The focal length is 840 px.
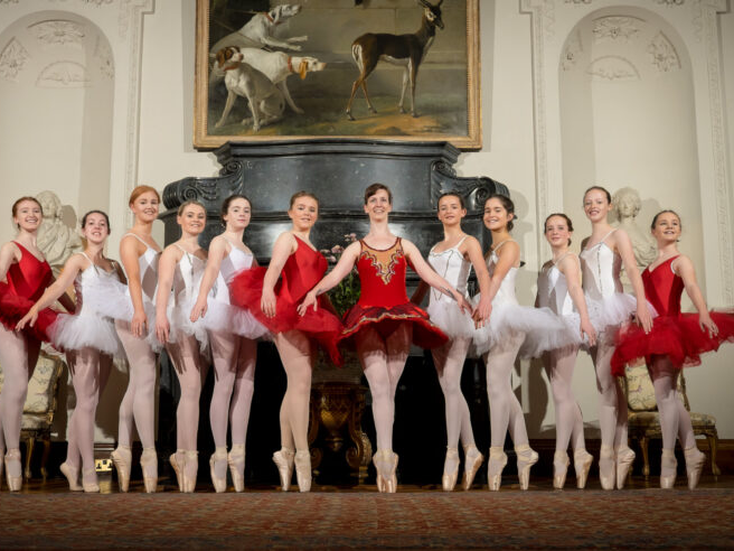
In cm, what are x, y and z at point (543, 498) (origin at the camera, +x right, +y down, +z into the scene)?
(80, 101, 380)

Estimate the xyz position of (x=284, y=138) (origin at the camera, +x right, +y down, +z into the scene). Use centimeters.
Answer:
(-72, -120, 732)

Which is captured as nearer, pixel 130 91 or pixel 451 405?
pixel 451 405

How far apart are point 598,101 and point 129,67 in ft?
13.9

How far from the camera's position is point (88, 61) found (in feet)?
25.0

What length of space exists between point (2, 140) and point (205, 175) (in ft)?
6.20

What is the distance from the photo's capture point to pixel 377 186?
477 cm

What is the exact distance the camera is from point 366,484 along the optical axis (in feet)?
18.5

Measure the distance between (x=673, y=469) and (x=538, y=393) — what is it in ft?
7.51

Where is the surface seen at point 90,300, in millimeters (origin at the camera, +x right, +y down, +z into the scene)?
(-1607, 146, 4820)

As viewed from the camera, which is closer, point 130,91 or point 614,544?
point 614,544

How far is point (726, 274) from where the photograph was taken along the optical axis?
7.22 metres

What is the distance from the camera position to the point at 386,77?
7.48 metres

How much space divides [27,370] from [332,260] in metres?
2.25

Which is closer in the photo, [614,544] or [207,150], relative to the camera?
[614,544]

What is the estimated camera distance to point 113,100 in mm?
7436

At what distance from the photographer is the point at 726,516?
3.01m

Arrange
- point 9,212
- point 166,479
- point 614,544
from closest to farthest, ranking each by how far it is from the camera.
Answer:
point 614,544
point 166,479
point 9,212

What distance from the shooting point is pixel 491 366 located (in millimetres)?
4828

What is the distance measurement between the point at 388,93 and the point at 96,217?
3310 millimetres

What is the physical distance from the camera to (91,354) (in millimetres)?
4809

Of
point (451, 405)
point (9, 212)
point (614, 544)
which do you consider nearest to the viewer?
point (614, 544)

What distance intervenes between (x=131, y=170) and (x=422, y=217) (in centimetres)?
263
